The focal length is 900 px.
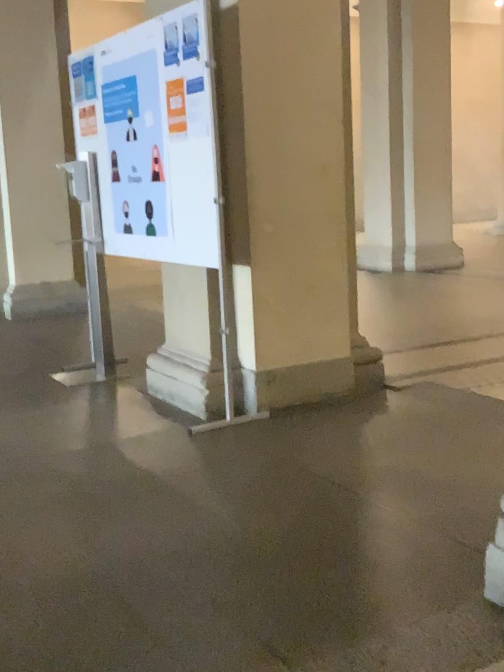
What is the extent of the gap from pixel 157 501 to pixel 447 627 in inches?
51.7

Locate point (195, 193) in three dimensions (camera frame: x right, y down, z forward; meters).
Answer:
(-0.28, -0.69, 4.32)

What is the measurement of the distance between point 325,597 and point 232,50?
2.66m

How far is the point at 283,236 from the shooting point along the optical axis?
4294 mm

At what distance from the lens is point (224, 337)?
13.9 feet

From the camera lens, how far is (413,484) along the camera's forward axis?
3329mm

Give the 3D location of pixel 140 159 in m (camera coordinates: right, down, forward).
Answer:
(-0.61, -0.96, 4.89)

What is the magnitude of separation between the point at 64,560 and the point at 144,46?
2833mm

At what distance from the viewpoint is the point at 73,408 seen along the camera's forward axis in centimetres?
471

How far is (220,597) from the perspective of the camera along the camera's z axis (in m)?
2.51

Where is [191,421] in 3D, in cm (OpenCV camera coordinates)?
(-29, 41, 438)

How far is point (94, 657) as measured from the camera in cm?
223

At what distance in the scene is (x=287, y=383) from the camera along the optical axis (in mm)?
4419

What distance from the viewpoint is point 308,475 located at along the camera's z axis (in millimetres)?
3486

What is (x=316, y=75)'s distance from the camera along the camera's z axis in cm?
428
